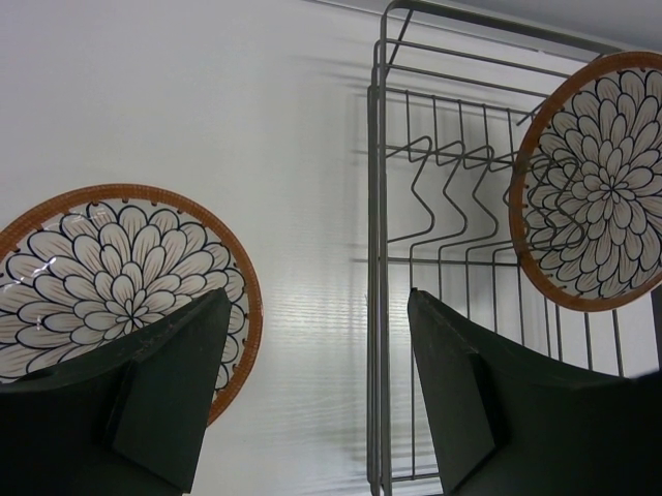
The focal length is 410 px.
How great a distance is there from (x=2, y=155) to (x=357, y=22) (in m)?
0.35

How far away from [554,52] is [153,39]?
0.46 meters

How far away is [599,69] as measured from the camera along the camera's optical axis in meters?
0.32

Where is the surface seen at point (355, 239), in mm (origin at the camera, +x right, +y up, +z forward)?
(20, 9, 388)

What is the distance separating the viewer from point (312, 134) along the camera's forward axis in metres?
0.39

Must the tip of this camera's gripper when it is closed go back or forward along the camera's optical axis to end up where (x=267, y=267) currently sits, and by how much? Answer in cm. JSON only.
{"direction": "forward", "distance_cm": 21.3}

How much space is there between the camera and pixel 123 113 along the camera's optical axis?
34.9 cm

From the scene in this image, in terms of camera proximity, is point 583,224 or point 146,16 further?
point 146,16

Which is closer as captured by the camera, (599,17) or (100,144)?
(100,144)

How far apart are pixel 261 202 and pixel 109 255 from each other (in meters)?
0.13

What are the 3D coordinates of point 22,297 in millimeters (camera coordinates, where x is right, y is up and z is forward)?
(-232, -36, 297)

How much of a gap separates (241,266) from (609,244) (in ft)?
1.00

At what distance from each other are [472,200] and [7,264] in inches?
16.32

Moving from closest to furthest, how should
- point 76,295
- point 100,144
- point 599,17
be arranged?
point 76,295
point 100,144
point 599,17

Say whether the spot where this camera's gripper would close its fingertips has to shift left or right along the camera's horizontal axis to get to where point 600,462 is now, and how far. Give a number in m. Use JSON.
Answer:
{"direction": "right", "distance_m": 0.036}

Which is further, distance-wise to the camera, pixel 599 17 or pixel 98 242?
pixel 599 17

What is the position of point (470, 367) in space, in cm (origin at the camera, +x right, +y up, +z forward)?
(2.6, -2.3, 7.9)

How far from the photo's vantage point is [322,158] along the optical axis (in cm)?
39.2

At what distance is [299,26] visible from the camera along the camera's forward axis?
0.41 m

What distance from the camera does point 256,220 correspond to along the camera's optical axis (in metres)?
0.36

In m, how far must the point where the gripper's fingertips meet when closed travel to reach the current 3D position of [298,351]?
0.22

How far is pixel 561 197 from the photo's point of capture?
1.111ft

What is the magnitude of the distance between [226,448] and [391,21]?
0.45m

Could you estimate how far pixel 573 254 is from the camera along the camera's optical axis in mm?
339

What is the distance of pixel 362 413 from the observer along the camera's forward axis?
1.195ft

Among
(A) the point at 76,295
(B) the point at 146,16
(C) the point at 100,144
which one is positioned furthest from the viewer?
(B) the point at 146,16

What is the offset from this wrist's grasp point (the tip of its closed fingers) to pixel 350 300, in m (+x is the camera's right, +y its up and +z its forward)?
(0.021, -0.030, 0.228)
